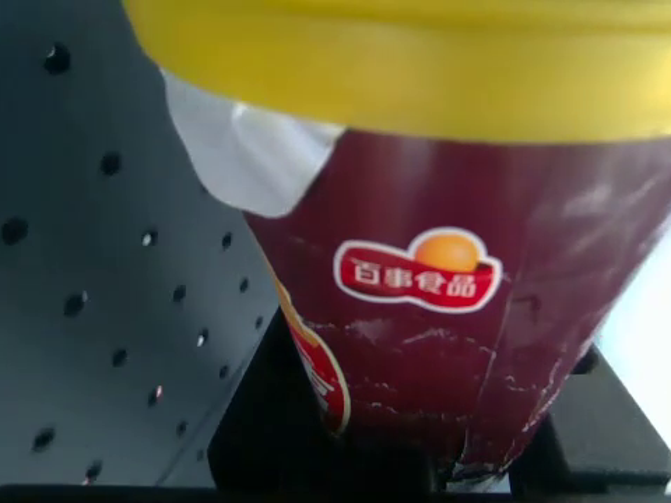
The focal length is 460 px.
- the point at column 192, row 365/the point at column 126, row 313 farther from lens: the point at column 192, row 365
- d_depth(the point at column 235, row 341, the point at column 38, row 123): 7.8 centimeters
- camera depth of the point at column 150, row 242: 11.9 centimeters
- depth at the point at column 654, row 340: 25.6 centimeters
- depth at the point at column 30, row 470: 10.7 centimeters
